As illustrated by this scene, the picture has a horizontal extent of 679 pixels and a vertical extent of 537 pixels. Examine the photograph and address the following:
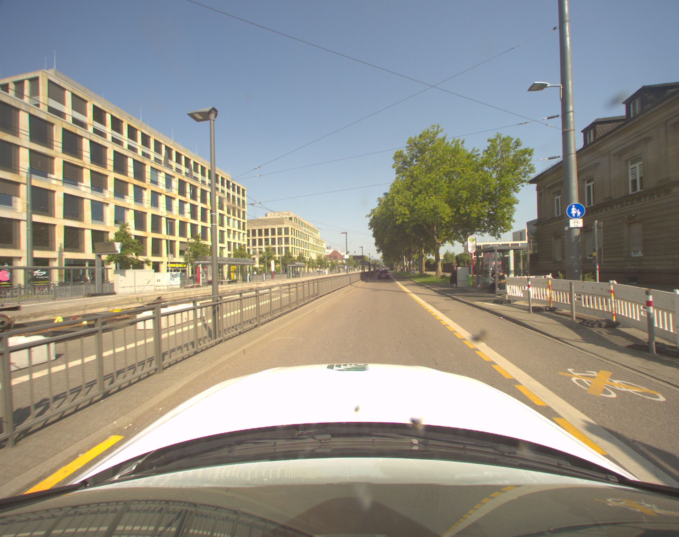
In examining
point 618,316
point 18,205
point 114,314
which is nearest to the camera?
point 618,316

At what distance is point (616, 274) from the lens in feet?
54.8

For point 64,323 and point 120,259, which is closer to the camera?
point 64,323

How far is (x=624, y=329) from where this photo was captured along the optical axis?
5.95 meters

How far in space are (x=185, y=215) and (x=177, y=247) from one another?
258 inches

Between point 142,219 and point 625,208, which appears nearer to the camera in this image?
point 625,208

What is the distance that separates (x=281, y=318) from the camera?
7.56m

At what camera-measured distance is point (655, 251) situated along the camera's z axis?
1426cm

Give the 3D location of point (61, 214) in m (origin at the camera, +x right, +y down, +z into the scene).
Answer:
(-32.11, -5.84, 28.90)

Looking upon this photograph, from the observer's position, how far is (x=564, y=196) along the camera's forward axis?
21.5 m

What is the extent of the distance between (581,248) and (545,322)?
18.4m

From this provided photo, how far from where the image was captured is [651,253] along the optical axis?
47.5 feet

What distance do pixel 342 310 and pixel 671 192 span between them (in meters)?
18.6

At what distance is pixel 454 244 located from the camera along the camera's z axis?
43.2 m

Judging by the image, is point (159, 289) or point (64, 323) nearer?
point (64, 323)

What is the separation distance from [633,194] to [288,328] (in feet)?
70.2

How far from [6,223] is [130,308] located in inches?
978

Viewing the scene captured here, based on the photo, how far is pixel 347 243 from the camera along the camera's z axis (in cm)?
2243

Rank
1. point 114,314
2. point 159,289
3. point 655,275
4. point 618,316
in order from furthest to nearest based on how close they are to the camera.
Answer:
point 159,289 > point 655,275 > point 114,314 > point 618,316

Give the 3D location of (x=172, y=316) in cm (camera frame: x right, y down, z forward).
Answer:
(-471, 134, 695)

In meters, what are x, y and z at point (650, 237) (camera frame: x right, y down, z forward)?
(17.44, -1.65, 14.46)

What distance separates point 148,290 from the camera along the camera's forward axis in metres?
19.6

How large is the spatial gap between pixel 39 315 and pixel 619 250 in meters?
31.2
